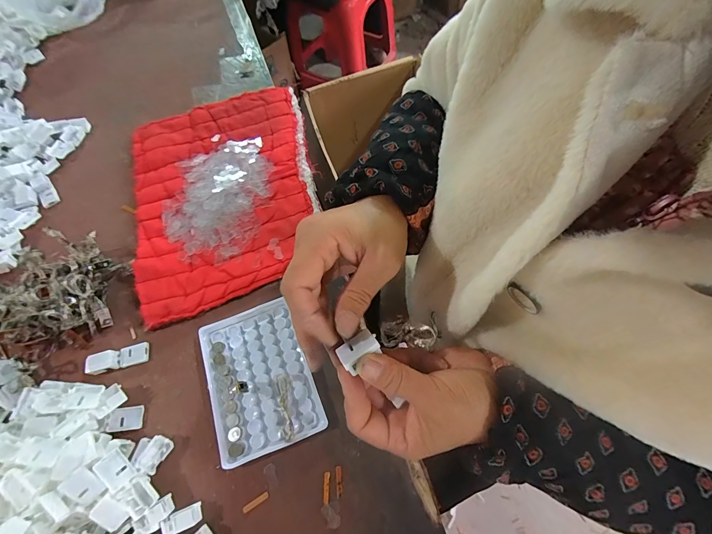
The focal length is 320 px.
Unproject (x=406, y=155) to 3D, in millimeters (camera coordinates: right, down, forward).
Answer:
(41, -91, 263)

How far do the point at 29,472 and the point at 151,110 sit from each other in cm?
47.1

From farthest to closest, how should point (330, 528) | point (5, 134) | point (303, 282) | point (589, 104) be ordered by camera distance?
1. point (5, 134)
2. point (330, 528)
3. point (303, 282)
4. point (589, 104)

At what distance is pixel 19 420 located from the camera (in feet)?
0.96

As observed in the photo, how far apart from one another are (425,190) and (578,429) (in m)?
0.19

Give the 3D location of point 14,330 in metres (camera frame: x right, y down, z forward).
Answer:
(-0.332, 0.062, 0.315)

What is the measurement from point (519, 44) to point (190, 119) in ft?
1.41

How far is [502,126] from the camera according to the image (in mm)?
195

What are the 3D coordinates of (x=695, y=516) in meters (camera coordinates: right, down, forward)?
(0.216, 0.158, 0.206)

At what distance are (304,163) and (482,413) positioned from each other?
0.34 m

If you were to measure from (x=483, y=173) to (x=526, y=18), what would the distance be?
8.6cm

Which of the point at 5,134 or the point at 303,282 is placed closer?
the point at 303,282

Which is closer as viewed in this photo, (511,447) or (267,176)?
(511,447)

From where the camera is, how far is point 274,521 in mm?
260

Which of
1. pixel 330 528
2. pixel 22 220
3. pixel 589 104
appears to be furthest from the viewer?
pixel 22 220

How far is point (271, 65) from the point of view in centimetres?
125.3

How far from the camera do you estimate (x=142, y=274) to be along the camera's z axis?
35.4cm

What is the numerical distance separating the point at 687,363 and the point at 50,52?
0.92m

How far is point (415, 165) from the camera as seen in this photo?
0.854 ft

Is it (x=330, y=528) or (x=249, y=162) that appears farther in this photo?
(x=249, y=162)

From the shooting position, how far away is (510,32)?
0.19m

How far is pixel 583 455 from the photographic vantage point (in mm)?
205

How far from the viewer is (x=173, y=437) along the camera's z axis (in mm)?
291
